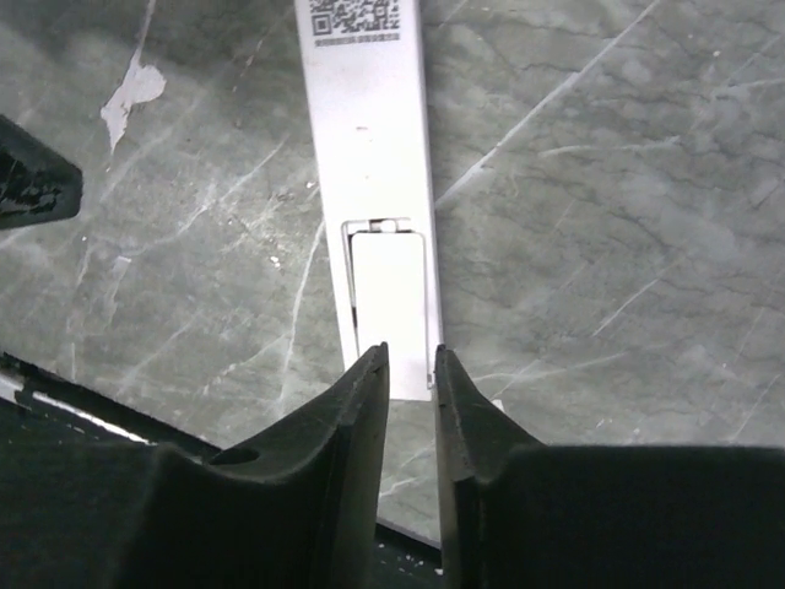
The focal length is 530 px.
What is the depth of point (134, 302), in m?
0.21
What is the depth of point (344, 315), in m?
0.18
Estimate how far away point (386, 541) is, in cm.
24.2
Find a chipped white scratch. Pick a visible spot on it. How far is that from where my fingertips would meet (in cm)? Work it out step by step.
Where the fingertips would meet: pixel (409, 359), depth ≈ 14.9 cm
Chipped white scratch: pixel (140, 88), depth ≈ 18.2 cm
Ahead = object depth - fingertip depth = 18.2 - 14.9 = 3.3 cm
Right of the fingertips ≈ -9.5 cm
Down from the fingertips ≈ -8.9 cm
Distance = √(ahead² + right² + down²) = √(3.3² + (-9.5)² + (-8.9)²) = 13.4 cm
